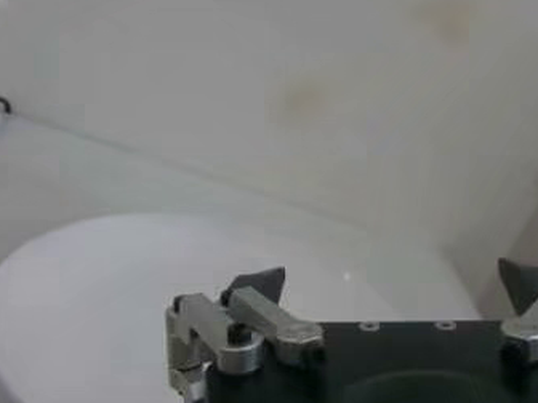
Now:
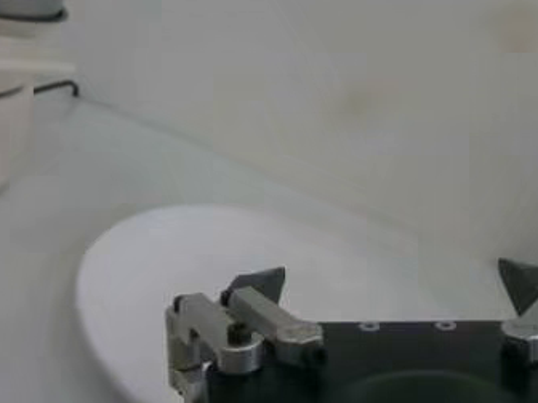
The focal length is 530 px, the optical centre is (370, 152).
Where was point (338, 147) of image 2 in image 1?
[281, 148]
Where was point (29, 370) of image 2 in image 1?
out of view
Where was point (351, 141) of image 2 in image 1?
[294, 140]
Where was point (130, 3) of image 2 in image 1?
[58, 16]
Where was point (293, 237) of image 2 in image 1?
[230, 239]
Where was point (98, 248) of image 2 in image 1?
[15, 264]
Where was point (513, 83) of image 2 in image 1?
[449, 74]
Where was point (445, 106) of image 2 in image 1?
[385, 100]
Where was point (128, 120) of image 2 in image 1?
[65, 134]
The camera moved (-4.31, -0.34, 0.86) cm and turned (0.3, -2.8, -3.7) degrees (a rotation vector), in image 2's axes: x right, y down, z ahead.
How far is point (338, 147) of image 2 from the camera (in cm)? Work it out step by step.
Match in image 1: (281, 148)
Lens distortion: small
Without the rotation = (281, 148) rotated by (-0.3, 2.8, 3.7) degrees = (308, 146)
Disparity in x = 308 − 338 = -30 px
Pixels from centre = 308 − 370 = -62 px
Depth = (focal length × move right − pixels from centre × move ahead) / disparity = (530 × (-4.31) − (-62) × 0.86) / (-30) = (-2284.3 − (-53.32)) / (-30) = -2230.98 / (-30) = 74.4 cm
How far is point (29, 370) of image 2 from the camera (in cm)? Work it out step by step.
Match in image 1: out of view, so can't triangulate
Depth by eye ≈ 27.9 cm
